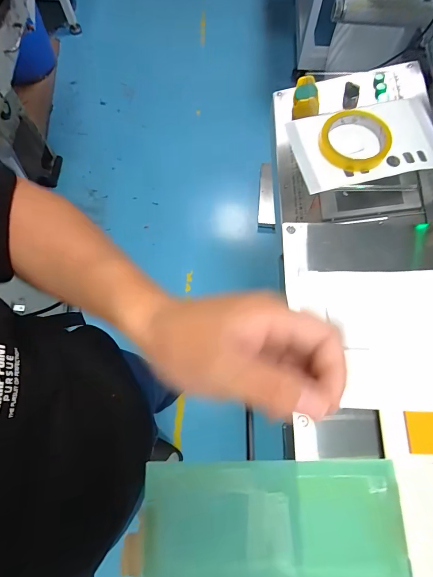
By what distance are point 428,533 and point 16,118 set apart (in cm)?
186.9

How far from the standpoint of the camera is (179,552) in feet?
0.781

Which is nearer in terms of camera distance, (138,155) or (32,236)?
(32,236)

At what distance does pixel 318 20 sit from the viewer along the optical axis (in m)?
1.746

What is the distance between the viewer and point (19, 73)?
6.261 feet

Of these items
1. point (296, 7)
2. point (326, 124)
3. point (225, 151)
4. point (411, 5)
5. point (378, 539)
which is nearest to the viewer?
point (378, 539)

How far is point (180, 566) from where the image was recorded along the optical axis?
234 millimetres

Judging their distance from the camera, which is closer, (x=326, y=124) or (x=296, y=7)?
(x=326, y=124)

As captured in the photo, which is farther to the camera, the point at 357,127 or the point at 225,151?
the point at 225,151

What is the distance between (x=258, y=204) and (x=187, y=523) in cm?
161.6

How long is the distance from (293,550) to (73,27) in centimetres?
278.6

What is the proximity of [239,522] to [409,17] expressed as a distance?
72.89 inches

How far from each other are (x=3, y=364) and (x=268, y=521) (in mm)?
230

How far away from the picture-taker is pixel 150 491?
259mm

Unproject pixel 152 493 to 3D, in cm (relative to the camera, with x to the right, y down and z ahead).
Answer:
(-5.3, 16.9, 25.7)

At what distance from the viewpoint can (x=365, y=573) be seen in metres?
0.221

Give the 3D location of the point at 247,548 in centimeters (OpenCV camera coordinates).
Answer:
(2.4, 19.7, 23.4)

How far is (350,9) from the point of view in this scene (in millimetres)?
1278

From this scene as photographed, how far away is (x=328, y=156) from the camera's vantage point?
445mm

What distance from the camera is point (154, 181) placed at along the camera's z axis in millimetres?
1726

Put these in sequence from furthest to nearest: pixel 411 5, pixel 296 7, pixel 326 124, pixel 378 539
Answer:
pixel 296 7 → pixel 411 5 → pixel 326 124 → pixel 378 539

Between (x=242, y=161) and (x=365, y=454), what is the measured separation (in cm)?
166.6

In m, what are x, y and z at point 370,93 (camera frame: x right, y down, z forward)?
(0.287, -0.362, 0.592)
